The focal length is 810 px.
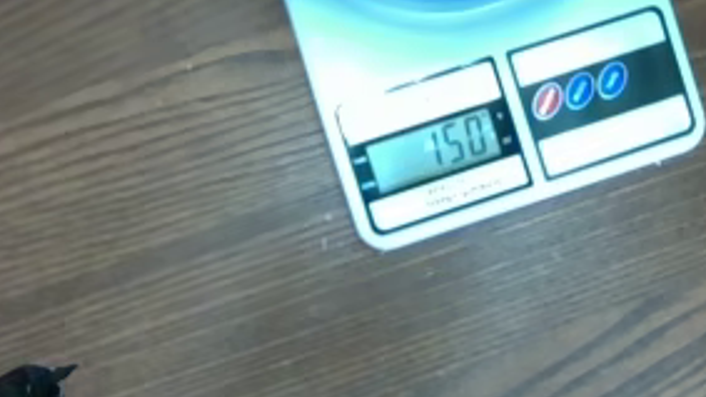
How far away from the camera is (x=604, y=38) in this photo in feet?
1.06

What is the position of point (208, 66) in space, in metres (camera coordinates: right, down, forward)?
(-0.061, -0.058, 0.358)

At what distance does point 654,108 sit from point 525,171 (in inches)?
2.40

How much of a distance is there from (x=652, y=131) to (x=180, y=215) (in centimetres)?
20.2

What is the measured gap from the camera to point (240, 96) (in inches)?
14.03

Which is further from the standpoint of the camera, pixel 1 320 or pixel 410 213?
pixel 1 320

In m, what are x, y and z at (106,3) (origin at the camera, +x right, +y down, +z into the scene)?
(-0.106, -0.085, 0.362)

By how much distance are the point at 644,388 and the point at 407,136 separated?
0.15m

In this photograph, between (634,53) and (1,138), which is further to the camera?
(1,138)

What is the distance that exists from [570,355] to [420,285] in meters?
0.07

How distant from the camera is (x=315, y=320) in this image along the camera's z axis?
35.1cm

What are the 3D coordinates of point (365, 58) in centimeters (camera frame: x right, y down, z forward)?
(0.6, -5.7, 33.2)

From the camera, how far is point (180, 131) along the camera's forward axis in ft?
1.17

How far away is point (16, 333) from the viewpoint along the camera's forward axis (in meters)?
0.36

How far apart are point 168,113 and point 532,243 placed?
0.17 metres

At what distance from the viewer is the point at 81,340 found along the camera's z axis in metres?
0.36

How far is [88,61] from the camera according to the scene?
36.2 centimetres

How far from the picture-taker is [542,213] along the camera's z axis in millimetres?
344

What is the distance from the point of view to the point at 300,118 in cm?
35.4

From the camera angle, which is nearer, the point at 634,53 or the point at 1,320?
the point at 634,53

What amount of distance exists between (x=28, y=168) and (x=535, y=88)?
21.5 centimetres
